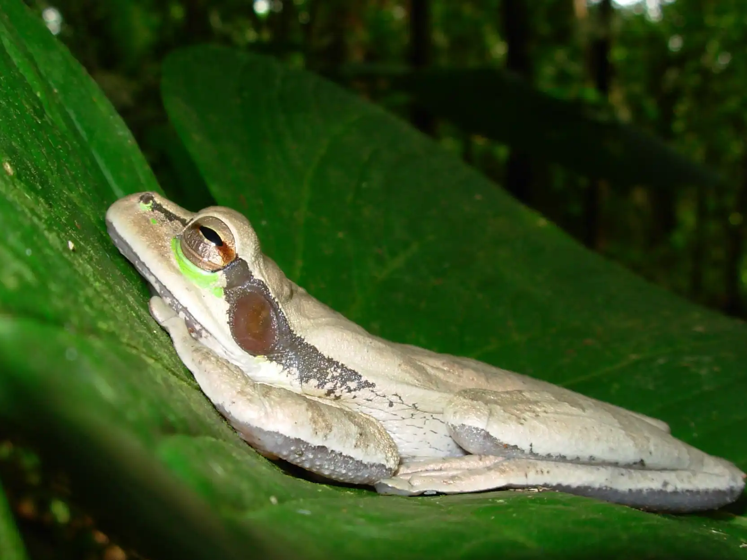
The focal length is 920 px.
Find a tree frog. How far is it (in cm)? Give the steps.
Location: (386, 385)
Endpoints: (111, 234), (721, 504)
Apparent size = √((721 - 111)² + (504 - 234)²) = 667 px
Actual size ≈ 6.0 cm
Depth = focal length × actual size / apparent size = 920 × 6.0 / 667 = 8.3 cm
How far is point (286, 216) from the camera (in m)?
0.107
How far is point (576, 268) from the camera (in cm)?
11.2
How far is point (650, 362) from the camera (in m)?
0.099
